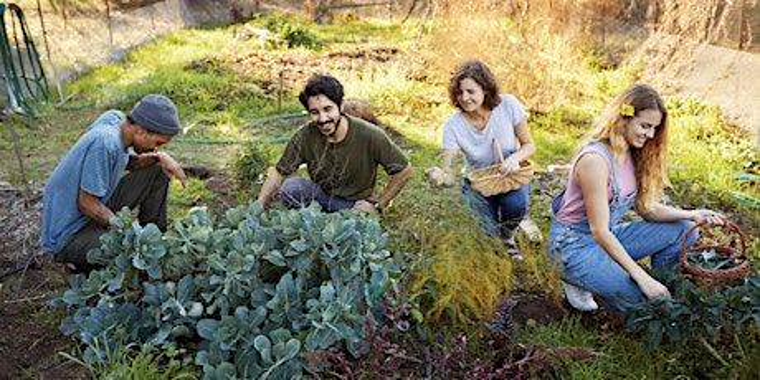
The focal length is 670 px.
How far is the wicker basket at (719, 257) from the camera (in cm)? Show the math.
Edge pixels: (678, 259), (750, 260)
True span ~ 30.3 cm
Span in pixels = sqrt((750 - 678)**2 + (260 - 259)**2) = 72 px
Depth = focal length * true span / span in pixels = 670 * 30.3 / 72 = 282.0 cm
